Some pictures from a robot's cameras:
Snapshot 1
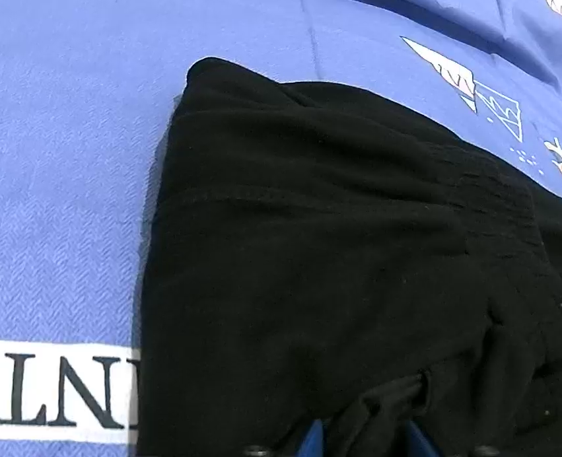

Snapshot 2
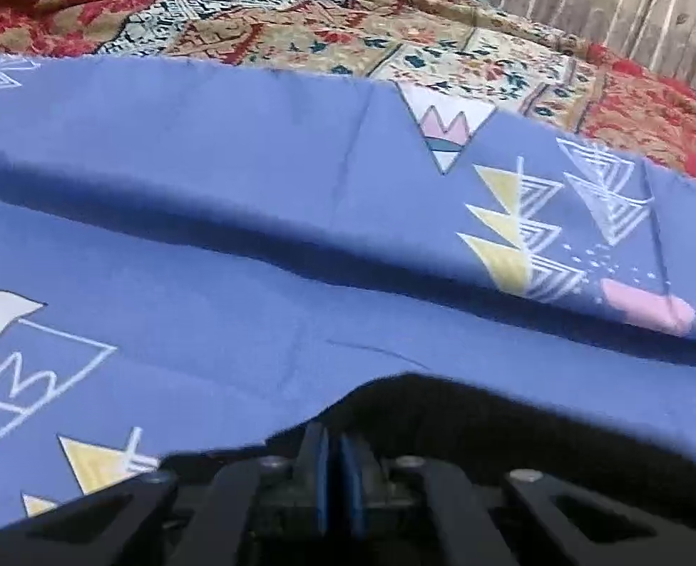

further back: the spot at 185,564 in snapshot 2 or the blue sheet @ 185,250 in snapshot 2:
the blue sheet @ 185,250 in snapshot 2
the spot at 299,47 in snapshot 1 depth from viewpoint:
14 in
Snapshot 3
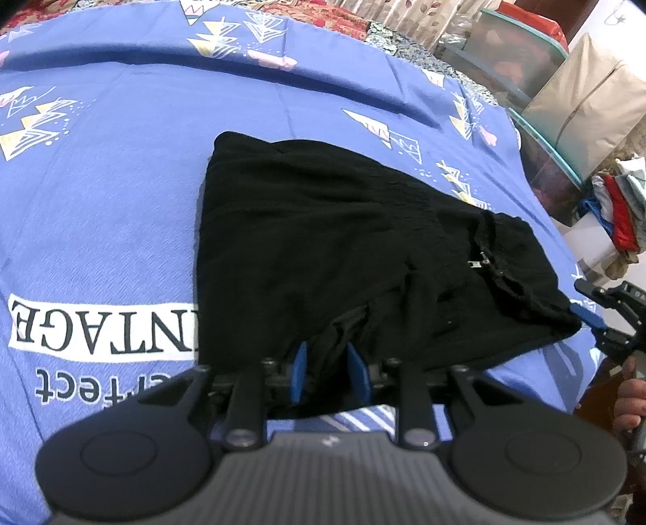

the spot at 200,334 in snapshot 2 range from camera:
11 in
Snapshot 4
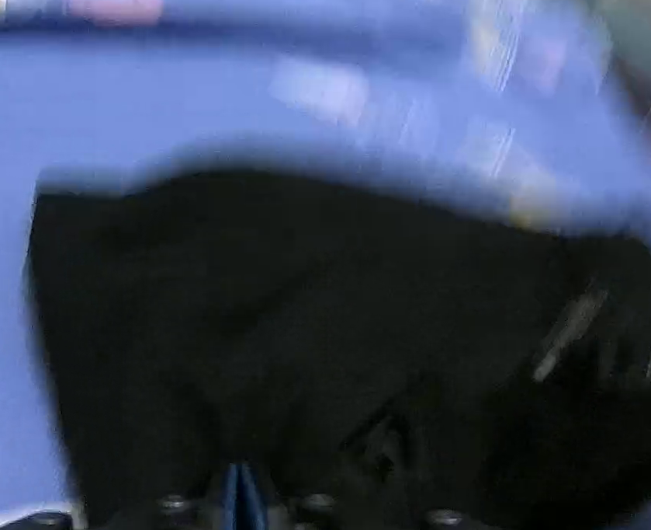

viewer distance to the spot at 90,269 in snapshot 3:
6 in
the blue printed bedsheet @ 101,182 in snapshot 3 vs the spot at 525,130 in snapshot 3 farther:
the spot at 525,130 in snapshot 3
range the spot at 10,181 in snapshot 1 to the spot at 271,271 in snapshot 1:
5 in
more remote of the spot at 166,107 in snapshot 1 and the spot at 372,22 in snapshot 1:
the spot at 372,22 in snapshot 1
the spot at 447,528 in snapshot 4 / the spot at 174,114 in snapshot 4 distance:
14 in
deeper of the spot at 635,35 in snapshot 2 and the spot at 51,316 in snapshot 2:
the spot at 635,35 in snapshot 2
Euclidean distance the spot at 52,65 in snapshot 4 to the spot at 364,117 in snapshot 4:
10 in
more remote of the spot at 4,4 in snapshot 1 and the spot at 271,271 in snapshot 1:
the spot at 4,4 in snapshot 1
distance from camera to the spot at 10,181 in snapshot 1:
7 in
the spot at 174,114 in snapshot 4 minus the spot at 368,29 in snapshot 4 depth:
-8 in
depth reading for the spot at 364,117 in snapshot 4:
19 in
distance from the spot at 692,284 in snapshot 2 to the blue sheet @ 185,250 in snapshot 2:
15 in
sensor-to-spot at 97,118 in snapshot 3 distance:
8 in
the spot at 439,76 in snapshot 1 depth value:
17 in
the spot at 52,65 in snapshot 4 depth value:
16 in
